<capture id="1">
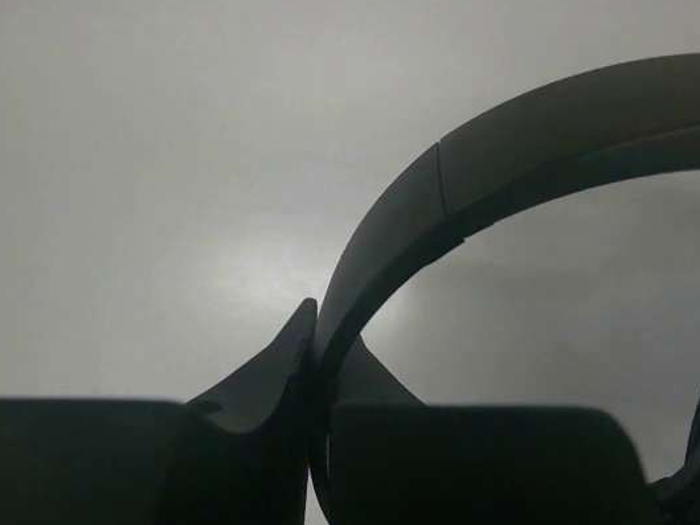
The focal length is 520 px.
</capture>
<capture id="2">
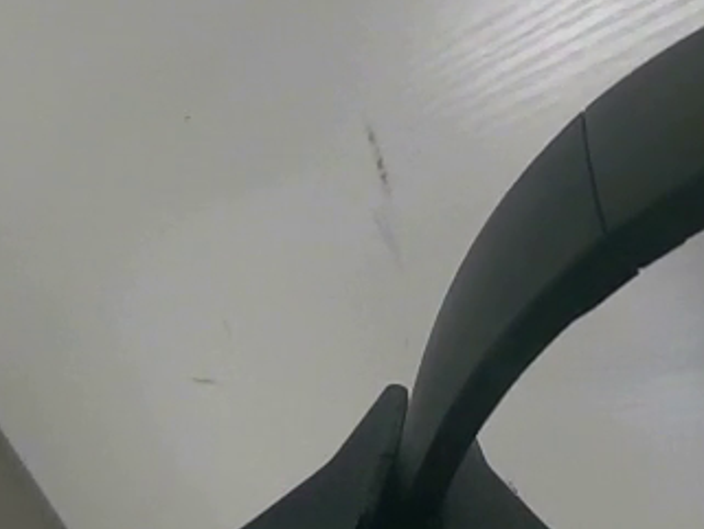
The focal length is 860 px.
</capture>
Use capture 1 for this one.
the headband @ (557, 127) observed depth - 0.064 m
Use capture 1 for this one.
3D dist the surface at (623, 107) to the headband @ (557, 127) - 0.008 m
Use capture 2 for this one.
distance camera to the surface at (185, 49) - 0.313 m
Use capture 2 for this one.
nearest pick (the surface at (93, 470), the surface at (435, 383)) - The surface at (435, 383)
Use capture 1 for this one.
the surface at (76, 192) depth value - 0.341 m
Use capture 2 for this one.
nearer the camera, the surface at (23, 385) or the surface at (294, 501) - The surface at (294, 501)
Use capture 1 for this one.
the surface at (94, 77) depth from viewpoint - 0.339 m
